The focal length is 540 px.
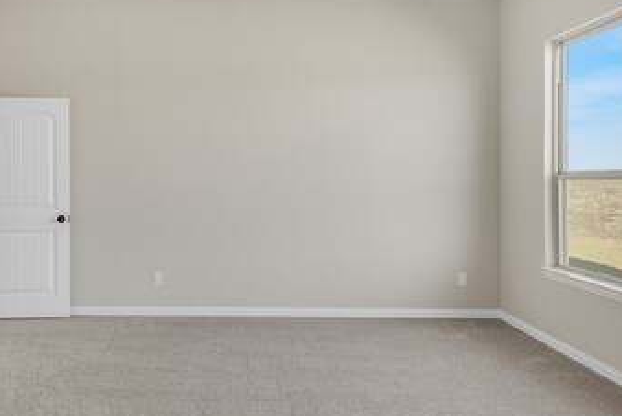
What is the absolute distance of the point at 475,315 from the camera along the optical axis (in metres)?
5.06

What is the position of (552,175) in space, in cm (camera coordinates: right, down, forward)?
(178, -25, 438)

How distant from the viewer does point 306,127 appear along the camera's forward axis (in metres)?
4.83

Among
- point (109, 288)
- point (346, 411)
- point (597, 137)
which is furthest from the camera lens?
point (109, 288)

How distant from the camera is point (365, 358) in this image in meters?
3.88

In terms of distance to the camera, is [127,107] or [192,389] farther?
[127,107]

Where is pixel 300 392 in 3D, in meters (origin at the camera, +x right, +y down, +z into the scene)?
(-0.08, 1.06, 3.19)

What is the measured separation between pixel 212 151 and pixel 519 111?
2.57 meters

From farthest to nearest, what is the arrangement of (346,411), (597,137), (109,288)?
(109,288), (597,137), (346,411)

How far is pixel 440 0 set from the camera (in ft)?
16.1

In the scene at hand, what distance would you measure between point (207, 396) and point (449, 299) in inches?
106

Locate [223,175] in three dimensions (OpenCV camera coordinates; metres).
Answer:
(-0.79, -0.29, 4.76)

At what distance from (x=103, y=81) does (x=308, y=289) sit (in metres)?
2.60

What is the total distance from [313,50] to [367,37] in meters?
0.48

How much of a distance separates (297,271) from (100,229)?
1795 millimetres

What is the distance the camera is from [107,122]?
4.60 metres

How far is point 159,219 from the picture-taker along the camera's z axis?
4695 mm

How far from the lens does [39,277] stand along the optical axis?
445cm

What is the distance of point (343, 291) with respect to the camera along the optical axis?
4.93 m

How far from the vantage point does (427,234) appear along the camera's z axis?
500 centimetres

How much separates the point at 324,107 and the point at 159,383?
2.74 meters

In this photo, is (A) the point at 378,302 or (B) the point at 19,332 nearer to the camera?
(B) the point at 19,332

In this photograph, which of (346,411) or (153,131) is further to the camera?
(153,131)
